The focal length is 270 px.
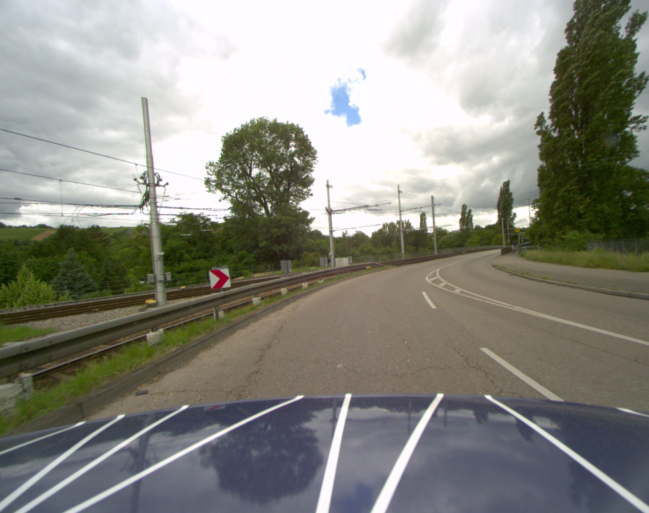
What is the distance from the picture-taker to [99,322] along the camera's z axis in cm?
1360

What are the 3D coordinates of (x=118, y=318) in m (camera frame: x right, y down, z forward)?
(-10.06, 3.04, 14.42)

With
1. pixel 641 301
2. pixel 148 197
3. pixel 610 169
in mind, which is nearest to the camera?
pixel 641 301

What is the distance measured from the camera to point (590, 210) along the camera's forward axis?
22542 mm

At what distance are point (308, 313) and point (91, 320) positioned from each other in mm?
12667

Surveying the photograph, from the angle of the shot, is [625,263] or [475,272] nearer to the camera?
[625,263]

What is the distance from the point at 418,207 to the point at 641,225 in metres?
25.4

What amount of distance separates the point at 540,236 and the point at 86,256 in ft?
334

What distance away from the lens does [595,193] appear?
22.7 m

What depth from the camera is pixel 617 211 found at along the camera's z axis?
2242 cm

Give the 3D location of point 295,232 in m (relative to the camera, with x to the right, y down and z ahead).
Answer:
(-4.14, -3.56, 41.82)

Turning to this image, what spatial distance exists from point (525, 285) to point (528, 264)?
10.4m

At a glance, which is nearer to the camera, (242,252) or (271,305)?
(271,305)

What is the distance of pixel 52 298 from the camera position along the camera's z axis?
67.9 feet

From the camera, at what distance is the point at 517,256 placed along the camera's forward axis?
28819 millimetres

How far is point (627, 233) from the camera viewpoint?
24.0 meters

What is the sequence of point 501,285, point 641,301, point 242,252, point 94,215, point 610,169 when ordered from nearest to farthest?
point 641,301
point 501,285
point 94,215
point 610,169
point 242,252

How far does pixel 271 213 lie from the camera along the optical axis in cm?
4647

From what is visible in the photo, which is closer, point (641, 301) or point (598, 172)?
point (641, 301)

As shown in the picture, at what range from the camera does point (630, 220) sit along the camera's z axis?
27.0 m

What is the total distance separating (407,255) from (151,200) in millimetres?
37788

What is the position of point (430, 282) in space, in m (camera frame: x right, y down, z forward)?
(5.45, 1.32, 13.46)

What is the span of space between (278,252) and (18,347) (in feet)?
122
